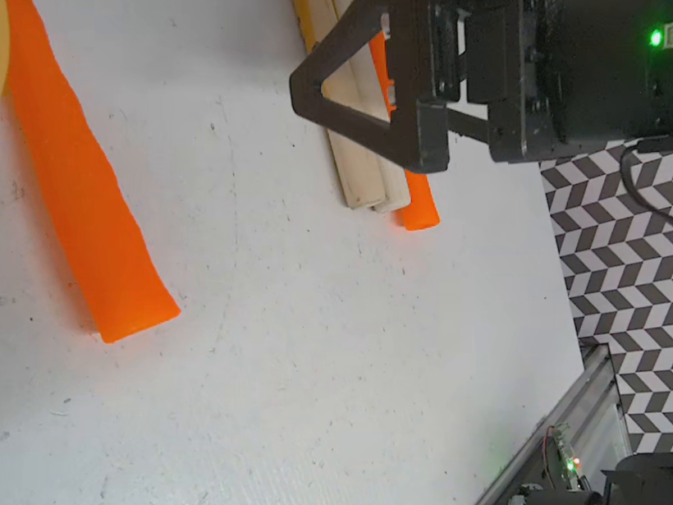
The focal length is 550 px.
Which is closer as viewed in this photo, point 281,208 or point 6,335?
point 6,335

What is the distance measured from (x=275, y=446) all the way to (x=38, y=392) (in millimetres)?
115

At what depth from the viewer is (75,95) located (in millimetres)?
221

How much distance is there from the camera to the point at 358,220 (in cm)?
34.8

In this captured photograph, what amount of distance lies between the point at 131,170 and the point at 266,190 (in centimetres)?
7.5

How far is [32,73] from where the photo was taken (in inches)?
8.28

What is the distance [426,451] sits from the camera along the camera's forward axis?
1.197ft

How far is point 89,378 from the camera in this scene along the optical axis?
212 millimetres

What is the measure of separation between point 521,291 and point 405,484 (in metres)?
0.24

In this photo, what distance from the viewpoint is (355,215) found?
0.35m

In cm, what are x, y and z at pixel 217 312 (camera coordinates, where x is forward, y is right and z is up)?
(26.0, -5.5, -2.8)

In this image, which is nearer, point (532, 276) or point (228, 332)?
point (228, 332)

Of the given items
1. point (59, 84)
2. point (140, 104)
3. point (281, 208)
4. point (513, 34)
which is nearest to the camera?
point (513, 34)

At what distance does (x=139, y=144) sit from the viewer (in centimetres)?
24.5

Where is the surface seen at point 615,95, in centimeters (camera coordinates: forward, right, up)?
(18.7, 9.5, 4.9)

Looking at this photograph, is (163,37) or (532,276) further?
(532,276)

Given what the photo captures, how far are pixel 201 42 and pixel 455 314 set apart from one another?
25.3 cm

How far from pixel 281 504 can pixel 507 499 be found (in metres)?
0.23

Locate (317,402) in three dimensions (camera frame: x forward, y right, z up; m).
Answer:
(0.298, -0.009, -0.078)

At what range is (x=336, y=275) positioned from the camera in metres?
0.32

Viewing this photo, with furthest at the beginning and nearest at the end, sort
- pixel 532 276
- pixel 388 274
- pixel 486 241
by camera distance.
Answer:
pixel 532 276 > pixel 486 241 > pixel 388 274

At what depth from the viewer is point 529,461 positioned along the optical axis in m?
0.46

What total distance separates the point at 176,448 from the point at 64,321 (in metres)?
0.07
